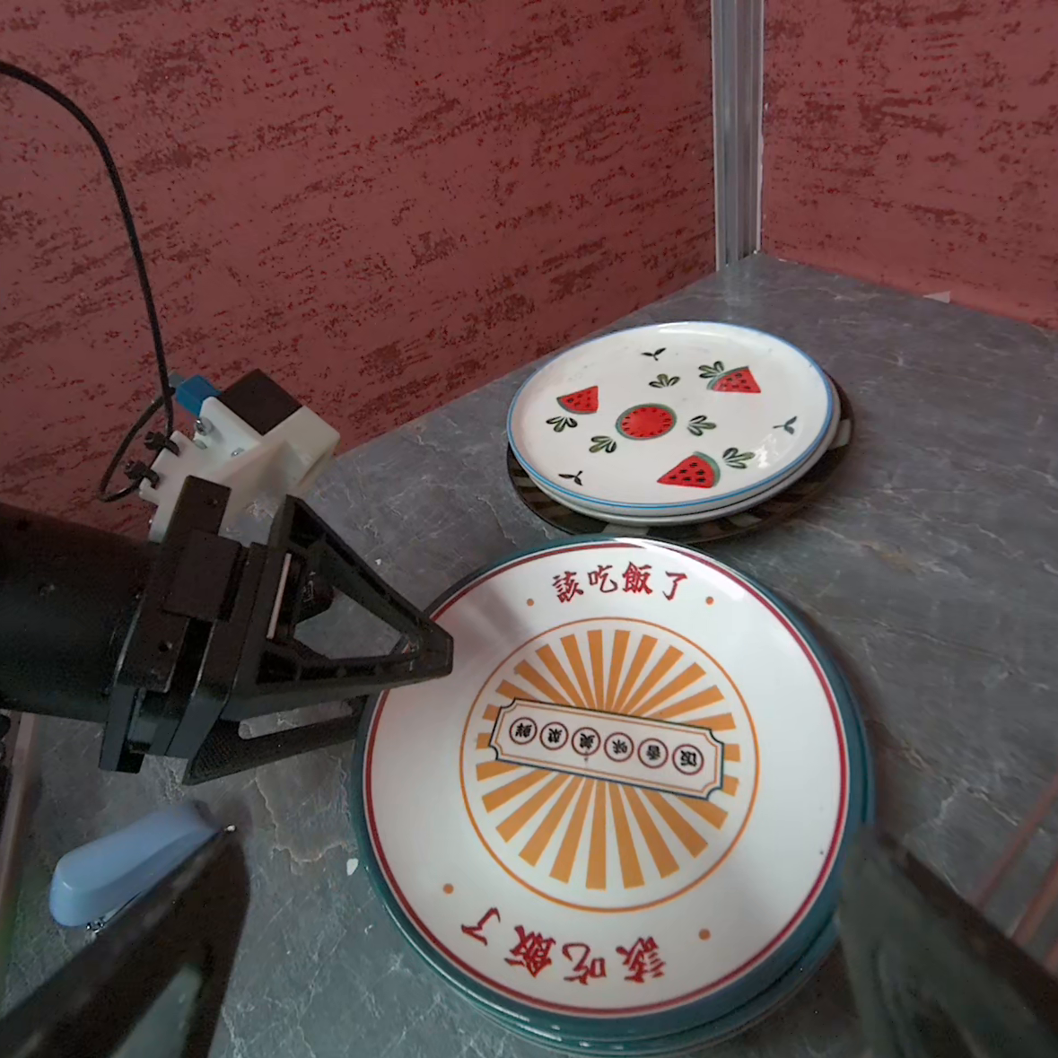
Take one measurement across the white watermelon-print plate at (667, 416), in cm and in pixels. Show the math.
Physical span ≈ 20.6 cm
Edge pixels: (510, 443), (835, 393)
Span in pixels = √((835 - 510)² + (443 - 393)²) = 329 px
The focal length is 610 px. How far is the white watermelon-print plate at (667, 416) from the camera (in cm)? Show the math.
Distance from the camera = focal length · physical span / span in pixels = 610 · 20.6 / 329 = 38.2 cm
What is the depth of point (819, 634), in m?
0.298
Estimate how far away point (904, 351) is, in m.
0.458
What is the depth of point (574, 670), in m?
0.289
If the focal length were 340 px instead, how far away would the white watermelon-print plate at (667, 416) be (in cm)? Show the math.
Distance from the camera = focal length · physical span / span in pixels = 340 · 20.6 / 329 = 21.3 cm
